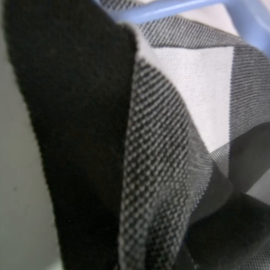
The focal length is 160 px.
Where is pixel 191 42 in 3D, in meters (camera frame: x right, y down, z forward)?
(0.034, -0.052, 0.093)

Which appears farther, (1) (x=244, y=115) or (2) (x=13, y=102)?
(1) (x=244, y=115)

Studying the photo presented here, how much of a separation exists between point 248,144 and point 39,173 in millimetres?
165

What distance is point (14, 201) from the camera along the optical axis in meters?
0.08

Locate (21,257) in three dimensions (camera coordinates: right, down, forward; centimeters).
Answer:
(-5.0, 5.1, 8.1)

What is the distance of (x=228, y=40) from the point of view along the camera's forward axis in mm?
110

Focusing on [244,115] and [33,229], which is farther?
[244,115]

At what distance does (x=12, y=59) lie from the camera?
0.07 meters

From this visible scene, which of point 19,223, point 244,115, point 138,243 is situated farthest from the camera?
point 244,115

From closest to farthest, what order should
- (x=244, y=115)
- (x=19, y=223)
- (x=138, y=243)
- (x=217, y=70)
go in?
(x=138, y=243)
(x=19, y=223)
(x=217, y=70)
(x=244, y=115)

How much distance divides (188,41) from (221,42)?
0.03 meters

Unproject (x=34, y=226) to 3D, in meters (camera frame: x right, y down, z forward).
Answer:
(-0.044, 0.039, 0.082)

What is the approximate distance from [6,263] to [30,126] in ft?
0.18

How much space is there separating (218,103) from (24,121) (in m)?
0.12

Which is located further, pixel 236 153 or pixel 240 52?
pixel 236 153

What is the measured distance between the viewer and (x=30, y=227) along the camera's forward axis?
8.1 cm

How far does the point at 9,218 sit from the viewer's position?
7.6 cm

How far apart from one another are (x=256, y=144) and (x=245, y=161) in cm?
2.3

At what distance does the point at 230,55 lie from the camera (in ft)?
0.37

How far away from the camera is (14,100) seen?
0.07m

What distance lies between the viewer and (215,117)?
116mm

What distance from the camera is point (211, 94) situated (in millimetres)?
110

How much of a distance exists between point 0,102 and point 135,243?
68 mm
